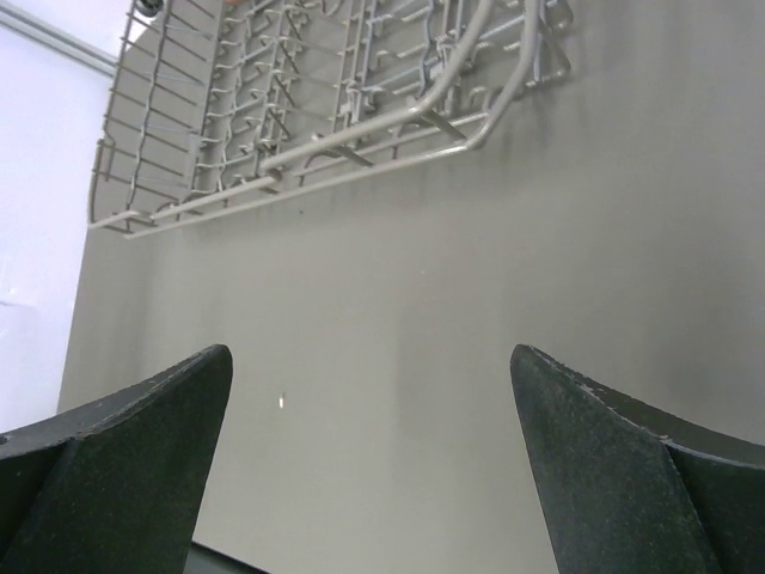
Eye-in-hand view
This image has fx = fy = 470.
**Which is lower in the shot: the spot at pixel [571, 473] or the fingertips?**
the spot at pixel [571, 473]

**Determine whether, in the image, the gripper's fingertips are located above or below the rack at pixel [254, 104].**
below

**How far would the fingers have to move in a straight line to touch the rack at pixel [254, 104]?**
38.8 centimetres

